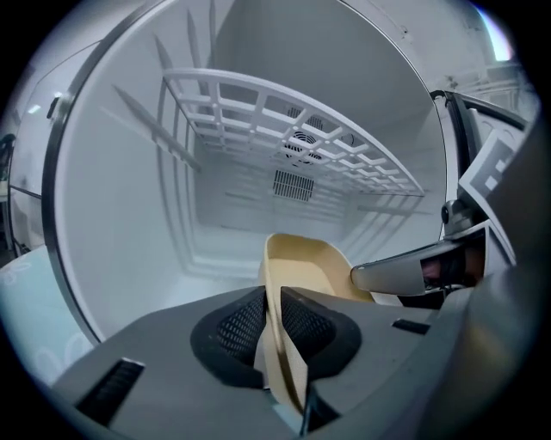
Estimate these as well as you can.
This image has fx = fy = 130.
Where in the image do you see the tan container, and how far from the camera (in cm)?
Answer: 303,269, 16.7cm
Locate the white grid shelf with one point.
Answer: 293,121
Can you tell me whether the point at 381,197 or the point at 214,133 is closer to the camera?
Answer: point at 214,133
